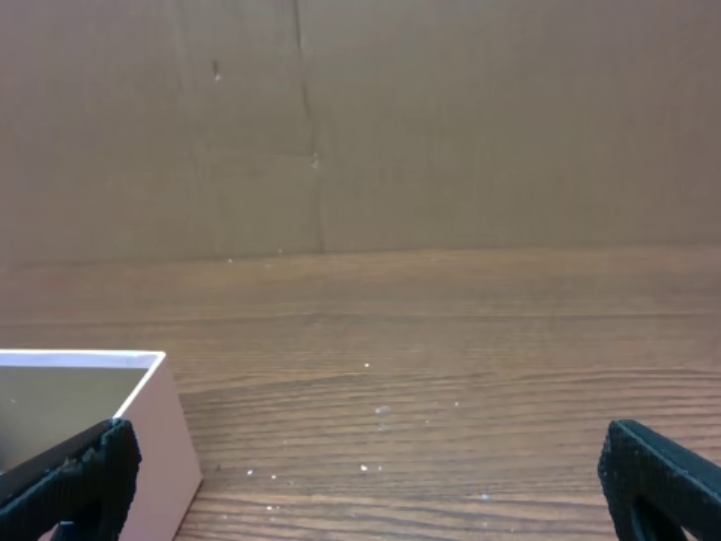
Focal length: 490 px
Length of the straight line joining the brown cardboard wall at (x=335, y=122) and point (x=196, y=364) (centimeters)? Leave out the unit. 31
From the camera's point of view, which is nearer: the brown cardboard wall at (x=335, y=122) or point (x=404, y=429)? point (x=404, y=429)
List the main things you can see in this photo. Wooden surface, brown backdrop, open box, two dark gripper fingers, small white specks
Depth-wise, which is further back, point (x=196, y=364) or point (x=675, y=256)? point (x=675, y=256)
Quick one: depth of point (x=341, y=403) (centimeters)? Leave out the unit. 38
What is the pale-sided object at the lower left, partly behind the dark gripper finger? An open box or bin
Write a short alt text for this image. A robot gripper's view of a mostly bare wooden surface in front of a plain brown backdrop, with part of an open box to one side.
